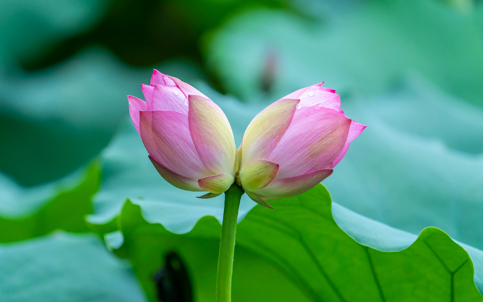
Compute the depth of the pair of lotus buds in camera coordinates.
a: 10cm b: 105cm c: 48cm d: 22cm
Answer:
c
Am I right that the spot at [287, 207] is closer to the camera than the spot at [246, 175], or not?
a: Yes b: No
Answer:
b
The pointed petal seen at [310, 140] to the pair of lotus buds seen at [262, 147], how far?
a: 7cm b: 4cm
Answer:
b
